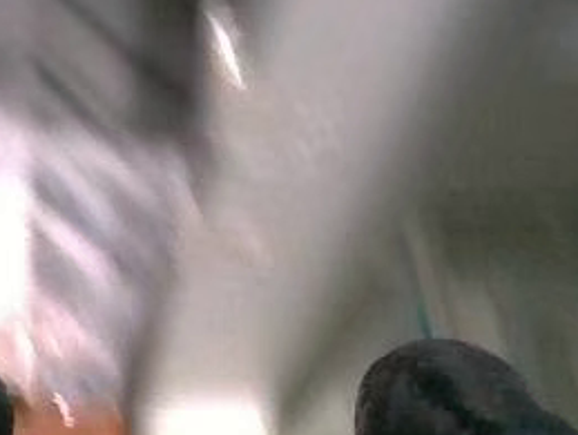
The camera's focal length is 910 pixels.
Are the camera and the surface at [326, 246] separated by more than 500mm? Format: JSON
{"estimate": false}
Taking the surface at [378, 378] as the closer one, how much farther is the surface at [447, 139], in millimeters? Roughly is fine. Format: JSON
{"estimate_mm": 196}
Compute the norm of the vector from the surface at [36, 375] to the surface at [326, 246]. (Unit: millimeters) Roughly is fine. Format: JSON
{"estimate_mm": 472}
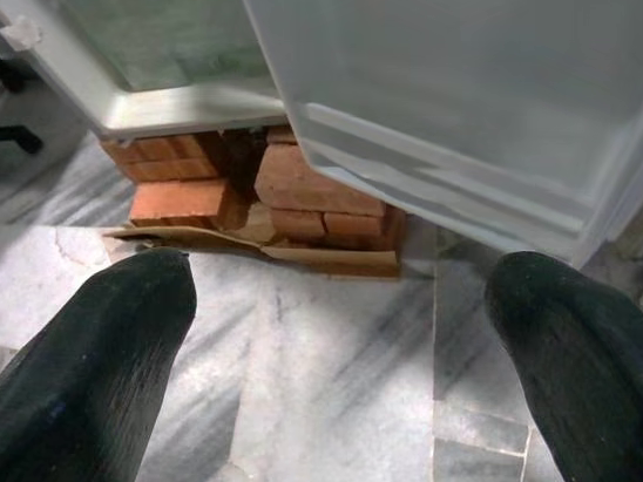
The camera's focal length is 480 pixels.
Are the camera and the surface at [449, 433] separated by more than 900mm? Format: JSON
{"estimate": false}
Compute the norm of the vector from the surface at [182, 204] to the surface at [630, 449]. (Unit: millimeters) Roughly is fine. Format: JSON
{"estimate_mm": 916}
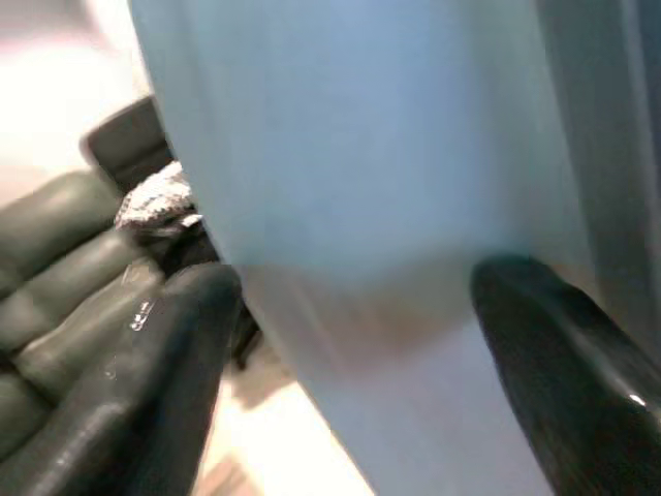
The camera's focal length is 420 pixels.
Are the camera and the surface at [389, 68] separated by more than 100mm? Format: JSON
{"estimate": false}
Compute the norm of the vector from the surface at [458, 31] to the surface at [183, 288]. (Unit: millimeters) Roughly is fine. Format: JSON
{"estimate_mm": 70}
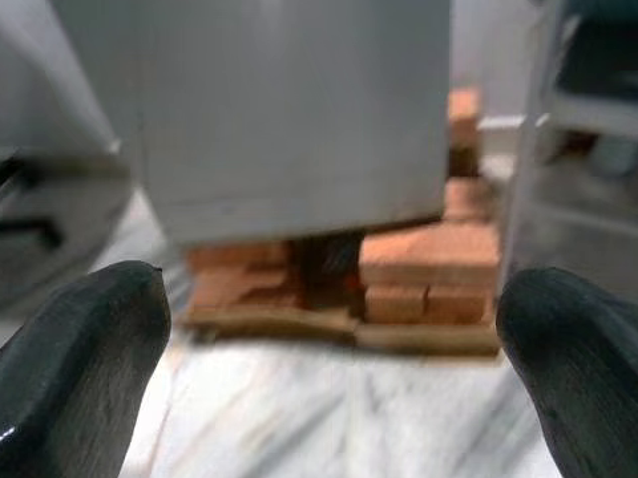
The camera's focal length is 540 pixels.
Are the camera and the surface at [376, 395] separated by more than 2000mm? Format: JSON
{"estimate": false}
Compute the norm of the vector from the surface at [469, 141] to the surface at [124, 365]. (Unit: millimeters) Roughly is fine. Format: JSON
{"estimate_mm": 978}
